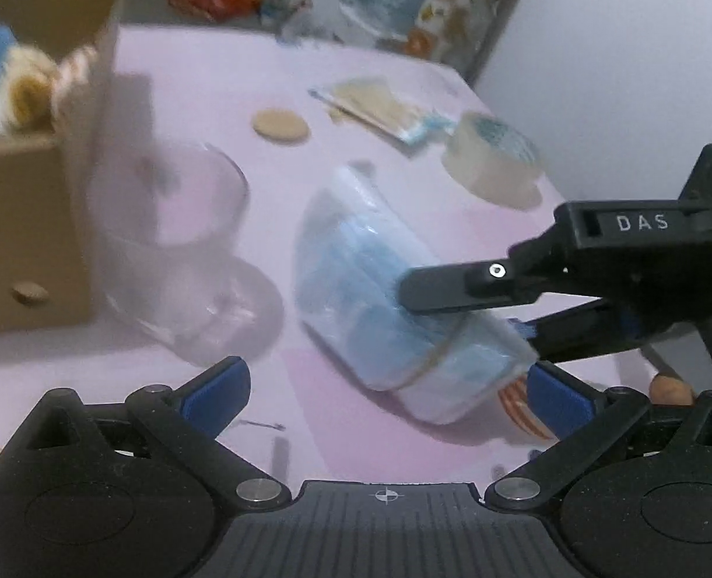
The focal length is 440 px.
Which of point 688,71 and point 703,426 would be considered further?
point 688,71

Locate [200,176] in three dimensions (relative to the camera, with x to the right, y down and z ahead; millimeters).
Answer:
(-78, -54, 202)

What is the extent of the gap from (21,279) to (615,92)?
39.48 inches

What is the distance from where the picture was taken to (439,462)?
21.4 centimetres

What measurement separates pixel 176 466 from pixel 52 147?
119mm

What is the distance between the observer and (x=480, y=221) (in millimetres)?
372

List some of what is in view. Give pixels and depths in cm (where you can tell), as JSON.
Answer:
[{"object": "pink table", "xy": [329, 52], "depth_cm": 52.9}, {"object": "tape roll", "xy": [495, 162], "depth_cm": 36.9}, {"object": "cardboard box", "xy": [9, 203]}, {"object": "round cork coaster", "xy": [281, 126], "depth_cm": 36.6}, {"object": "flat packet", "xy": [382, 110], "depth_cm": 40.7}, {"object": "clear glass cup", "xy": [178, 238]}]

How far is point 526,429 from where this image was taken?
9.51 inches

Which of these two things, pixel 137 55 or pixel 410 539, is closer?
pixel 410 539

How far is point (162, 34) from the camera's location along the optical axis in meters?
0.444

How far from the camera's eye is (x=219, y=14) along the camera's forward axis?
5.480ft

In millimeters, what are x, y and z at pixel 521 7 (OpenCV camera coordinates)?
(412, -718, 887)

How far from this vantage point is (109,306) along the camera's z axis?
0.211m

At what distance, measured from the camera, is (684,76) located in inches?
23.31

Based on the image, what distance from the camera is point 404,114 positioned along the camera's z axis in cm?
41.1

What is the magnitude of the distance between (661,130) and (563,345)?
0.768m

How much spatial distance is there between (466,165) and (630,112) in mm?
626
